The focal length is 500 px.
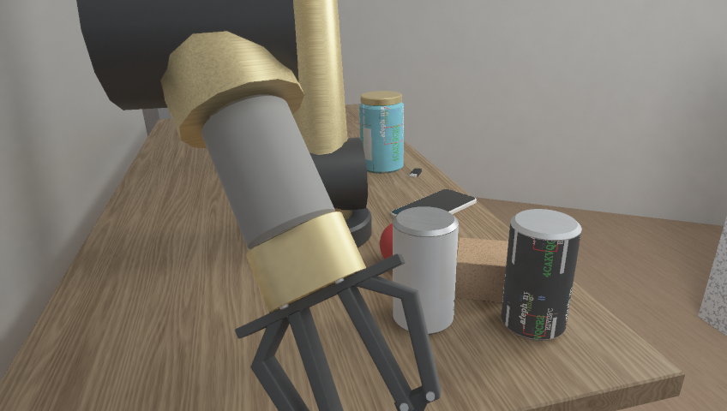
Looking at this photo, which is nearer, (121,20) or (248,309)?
(121,20)

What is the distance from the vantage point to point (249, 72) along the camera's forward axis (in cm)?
27.0

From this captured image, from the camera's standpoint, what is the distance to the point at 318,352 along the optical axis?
279 mm

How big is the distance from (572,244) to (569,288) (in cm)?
5.1

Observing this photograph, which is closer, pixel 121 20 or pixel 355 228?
pixel 121 20

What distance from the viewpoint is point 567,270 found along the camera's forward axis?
18.66 inches

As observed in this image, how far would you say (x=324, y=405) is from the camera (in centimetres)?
26.6

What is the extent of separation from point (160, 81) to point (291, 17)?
85 millimetres

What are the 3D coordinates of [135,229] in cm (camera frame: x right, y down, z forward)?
(-36.0, 3.7, 78.2)

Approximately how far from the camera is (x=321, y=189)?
0.283 m

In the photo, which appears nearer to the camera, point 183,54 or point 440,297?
point 183,54

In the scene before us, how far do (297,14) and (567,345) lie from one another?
50.3 cm

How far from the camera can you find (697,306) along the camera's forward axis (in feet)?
6.656

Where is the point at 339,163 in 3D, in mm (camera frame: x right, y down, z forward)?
(-33, -57, 660)

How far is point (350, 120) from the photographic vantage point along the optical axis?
4.633ft

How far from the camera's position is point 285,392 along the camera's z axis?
0.275 m

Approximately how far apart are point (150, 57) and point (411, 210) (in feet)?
1.013

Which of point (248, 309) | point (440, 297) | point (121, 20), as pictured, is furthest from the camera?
point (248, 309)

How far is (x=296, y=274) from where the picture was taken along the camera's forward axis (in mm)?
267

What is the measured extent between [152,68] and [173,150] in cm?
96.6

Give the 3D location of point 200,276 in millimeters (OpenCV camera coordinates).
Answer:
(-212, 93, 642)

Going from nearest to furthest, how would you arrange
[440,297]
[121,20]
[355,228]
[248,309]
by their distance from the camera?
[121,20], [440,297], [248,309], [355,228]

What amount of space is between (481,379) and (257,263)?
28.1cm
